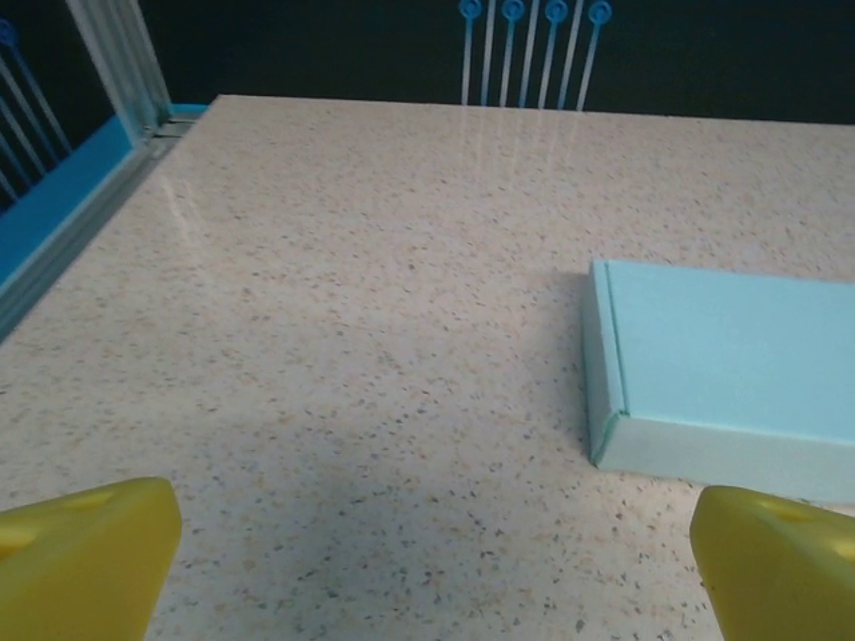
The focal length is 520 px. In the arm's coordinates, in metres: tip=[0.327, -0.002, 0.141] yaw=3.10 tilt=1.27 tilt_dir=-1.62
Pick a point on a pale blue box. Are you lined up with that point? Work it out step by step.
Pale blue box: at (728, 381)
Spot straight below the gripper: below the image
Error right in the image ~ 0.128 m
Error up in the image ~ 0.099 m
Image right, in the arm's axes = (cos(yaw), sin(yaw)) = (cos(3.10), sin(3.10)) = (-0.999, 0.042)
Image up, in the arm's axes = (-sin(yaw), cos(yaw)) = (-0.042, -0.999)
Move = error right * image right + error up * image up = 0.128 * (-0.999, 0.042) + 0.099 * (-0.042, -0.999) = (-0.132, -0.094) m
Target = tip + move = (0.327, -0.002) + (-0.132, -0.094) = (0.195, -0.096) m
Length of the move = sqrt((-0.132)**2 + (-0.094)**2) = 0.162 m
Lined up (within 0.02 m)? 0.162 >= 0.02, so no
